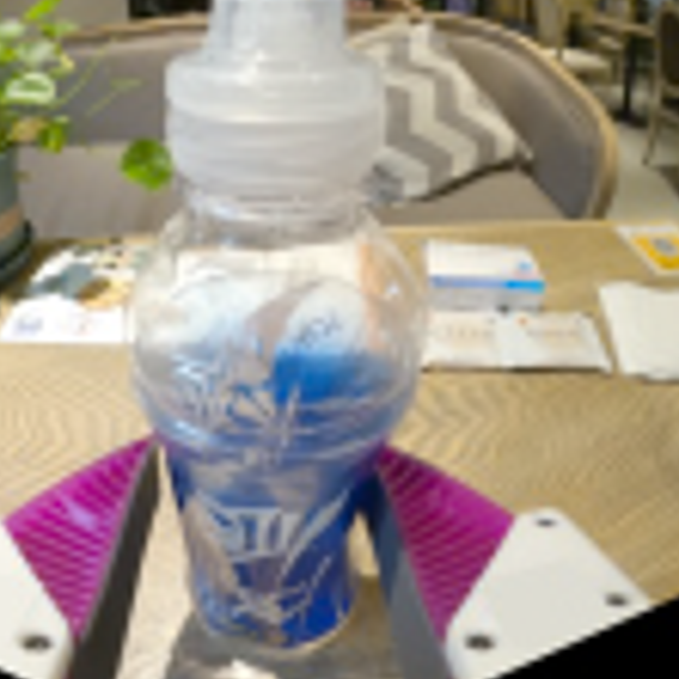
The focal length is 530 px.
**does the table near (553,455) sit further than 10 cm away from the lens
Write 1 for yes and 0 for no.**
1

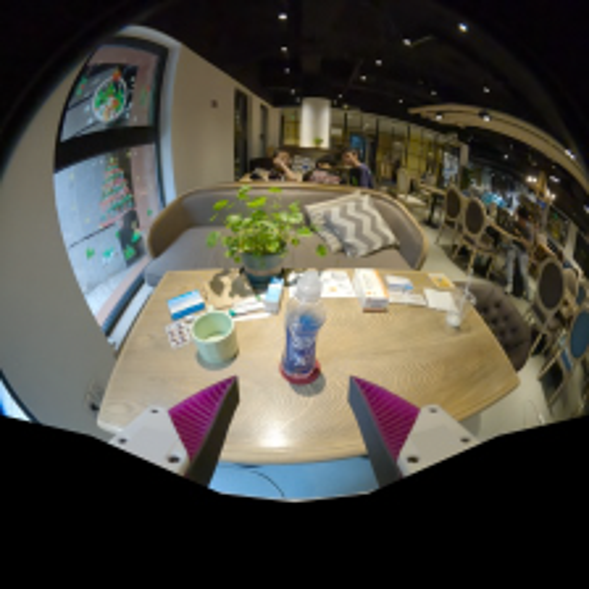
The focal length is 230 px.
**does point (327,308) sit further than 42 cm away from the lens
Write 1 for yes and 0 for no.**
1

